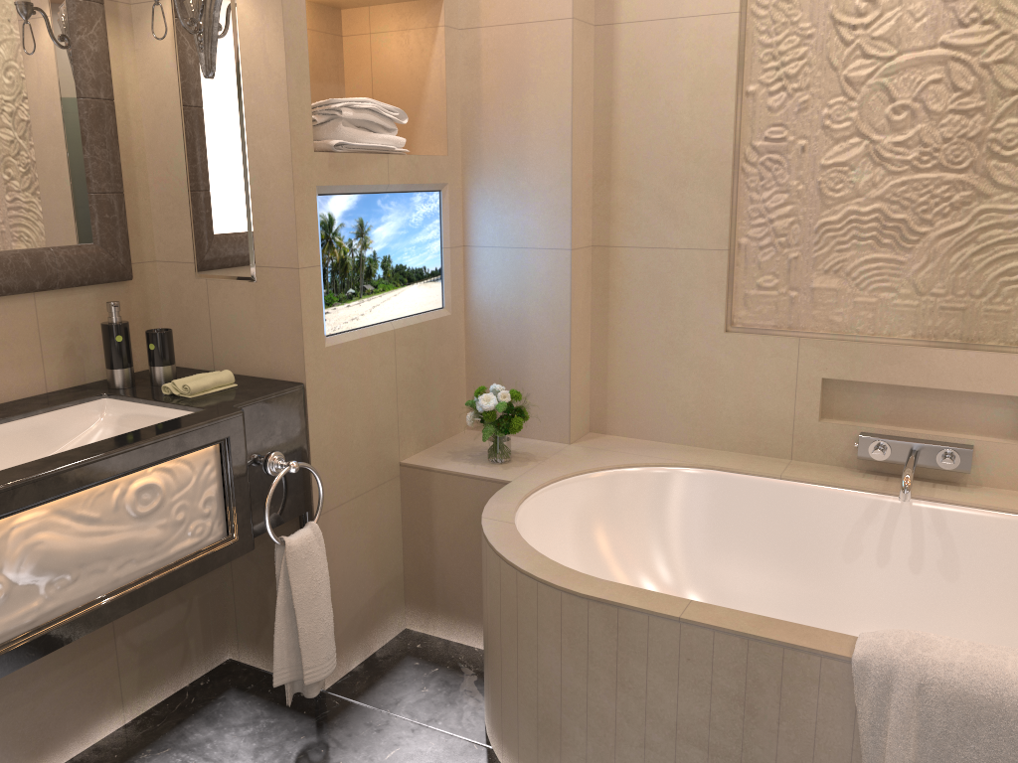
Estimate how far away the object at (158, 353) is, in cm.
217.2
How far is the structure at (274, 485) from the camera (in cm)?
210.6
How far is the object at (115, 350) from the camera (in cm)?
213.7
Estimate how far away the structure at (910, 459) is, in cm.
229.5
